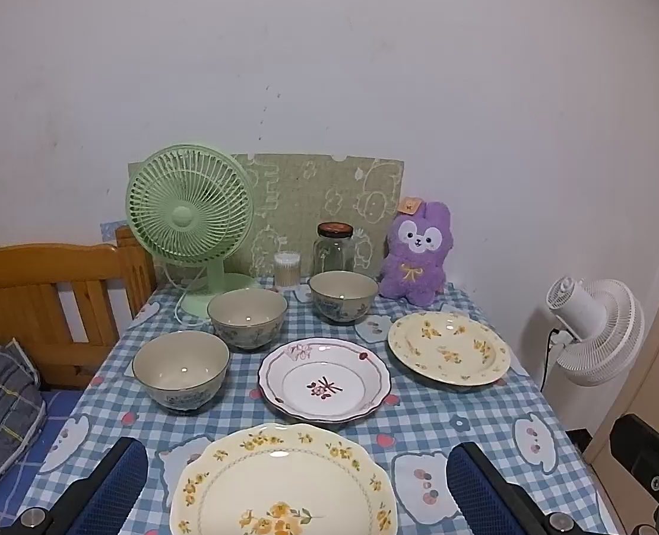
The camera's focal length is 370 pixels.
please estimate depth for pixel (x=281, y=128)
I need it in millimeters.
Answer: Approximately 709 millimeters
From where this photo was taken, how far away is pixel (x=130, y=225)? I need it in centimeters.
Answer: Approximately 55.5 centimeters
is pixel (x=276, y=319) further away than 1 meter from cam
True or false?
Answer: False
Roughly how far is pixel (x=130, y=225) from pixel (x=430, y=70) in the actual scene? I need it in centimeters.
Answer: Approximately 66.3 centimeters
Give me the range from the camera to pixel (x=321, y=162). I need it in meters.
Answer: Approximately 0.745 meters
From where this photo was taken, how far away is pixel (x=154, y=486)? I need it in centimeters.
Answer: Approximately 30.7 centimeters
